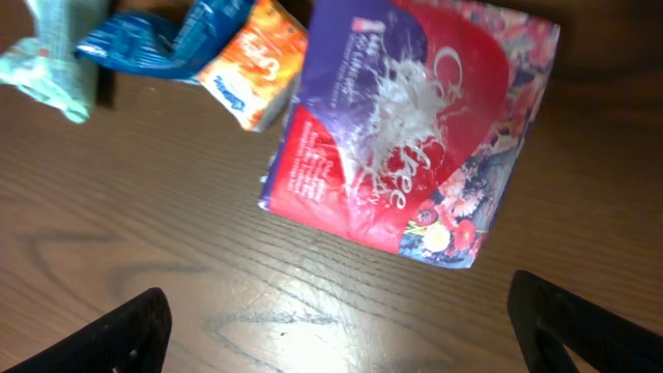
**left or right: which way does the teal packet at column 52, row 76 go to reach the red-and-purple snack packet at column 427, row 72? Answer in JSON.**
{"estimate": "right"}

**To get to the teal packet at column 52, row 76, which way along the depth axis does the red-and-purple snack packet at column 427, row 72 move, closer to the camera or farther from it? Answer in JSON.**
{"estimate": "farther"}

